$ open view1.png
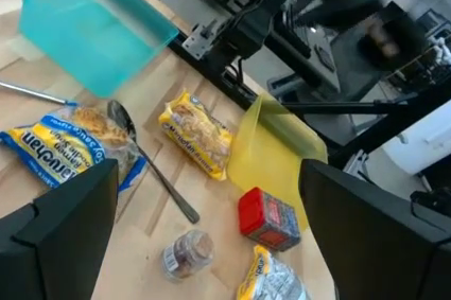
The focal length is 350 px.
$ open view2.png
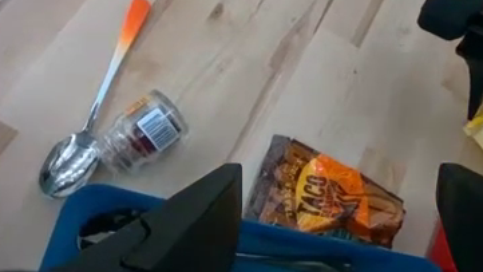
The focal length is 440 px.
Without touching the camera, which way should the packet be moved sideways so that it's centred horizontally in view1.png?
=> right
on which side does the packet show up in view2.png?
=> right
